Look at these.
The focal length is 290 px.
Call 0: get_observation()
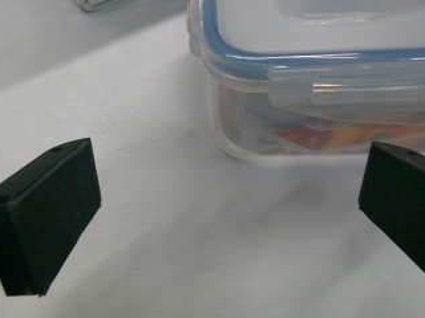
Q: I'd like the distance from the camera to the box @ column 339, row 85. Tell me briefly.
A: I'd estimate 0.094 m.
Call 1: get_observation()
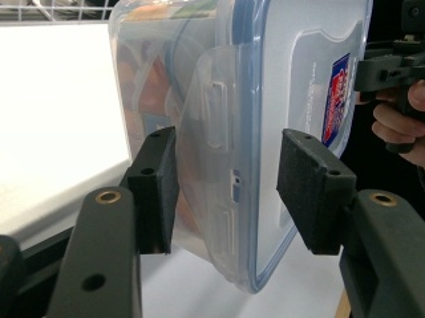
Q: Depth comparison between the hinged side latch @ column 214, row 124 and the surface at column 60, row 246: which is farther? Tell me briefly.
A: The hinged side latch @ column 214, row 124 is further.
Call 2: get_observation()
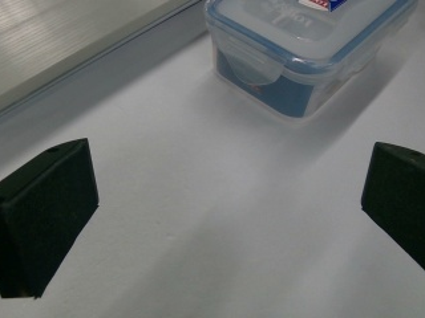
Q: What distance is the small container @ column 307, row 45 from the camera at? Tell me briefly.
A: Somewhere near 0.151 m.
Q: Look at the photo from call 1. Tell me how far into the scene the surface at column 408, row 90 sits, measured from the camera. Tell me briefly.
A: Close to 0.257 m.
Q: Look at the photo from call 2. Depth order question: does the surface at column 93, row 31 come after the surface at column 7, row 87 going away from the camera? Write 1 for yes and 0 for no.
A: 1
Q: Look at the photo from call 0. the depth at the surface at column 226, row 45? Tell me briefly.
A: Approximately 0.101 m.
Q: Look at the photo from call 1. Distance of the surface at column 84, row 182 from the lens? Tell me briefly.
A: About 0.364 m from the camera.
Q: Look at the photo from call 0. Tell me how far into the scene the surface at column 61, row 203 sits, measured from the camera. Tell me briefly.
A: About 0.075 m from the camera.
